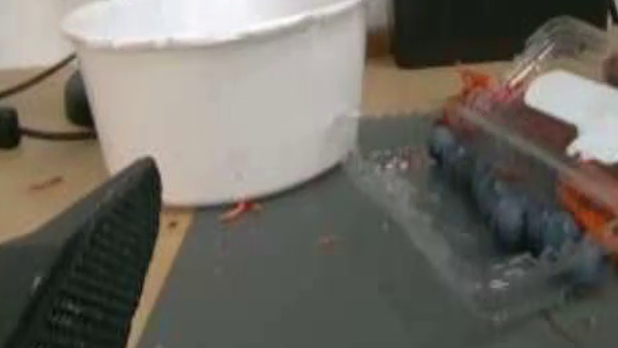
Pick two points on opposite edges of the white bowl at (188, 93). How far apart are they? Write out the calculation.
Physical span ≈ 18.1 cm
Edges: (93, 107), (362, 70)
Span in pixels = √((362 - 93)² + (107 - 70)²) = 272 px
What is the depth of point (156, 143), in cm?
42.1
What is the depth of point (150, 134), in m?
0.419
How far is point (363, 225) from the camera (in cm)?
40.3
